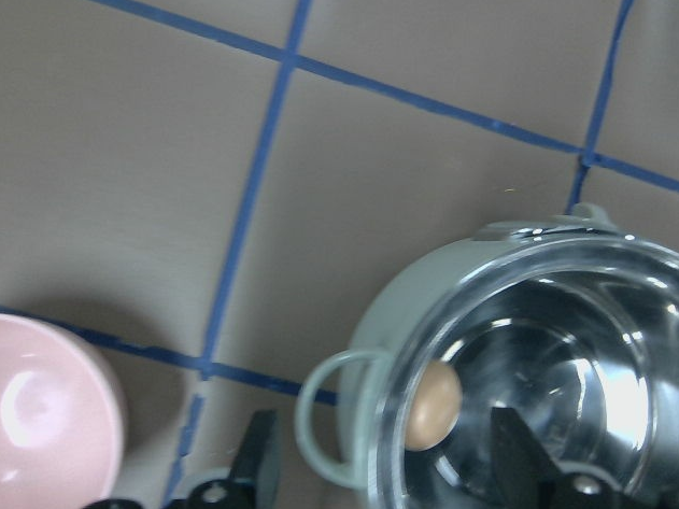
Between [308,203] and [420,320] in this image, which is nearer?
[420,320]

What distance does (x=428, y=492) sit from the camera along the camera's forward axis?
1.135ft

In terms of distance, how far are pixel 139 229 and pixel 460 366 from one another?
269 mm

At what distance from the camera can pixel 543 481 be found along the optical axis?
113 mm

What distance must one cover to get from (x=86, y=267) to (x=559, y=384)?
0.378 metres

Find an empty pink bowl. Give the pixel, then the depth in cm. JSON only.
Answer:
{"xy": [44, 410], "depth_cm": 36.2}

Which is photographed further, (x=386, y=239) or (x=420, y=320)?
(x=386, y=239)

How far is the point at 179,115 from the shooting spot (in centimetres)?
39.7

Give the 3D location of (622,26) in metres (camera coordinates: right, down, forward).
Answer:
(0.237, -0.191, 0.411)

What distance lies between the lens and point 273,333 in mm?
401

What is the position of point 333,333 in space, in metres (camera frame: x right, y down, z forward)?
(-0.005, 0.064, 0.407)

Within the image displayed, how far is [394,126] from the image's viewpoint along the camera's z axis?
408 millimetres

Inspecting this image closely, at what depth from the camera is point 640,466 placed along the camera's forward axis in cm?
35.9

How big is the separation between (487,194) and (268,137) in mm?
187

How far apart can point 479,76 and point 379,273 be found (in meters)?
0.182

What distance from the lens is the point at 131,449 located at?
389 mm

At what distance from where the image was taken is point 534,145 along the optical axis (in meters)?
0.415
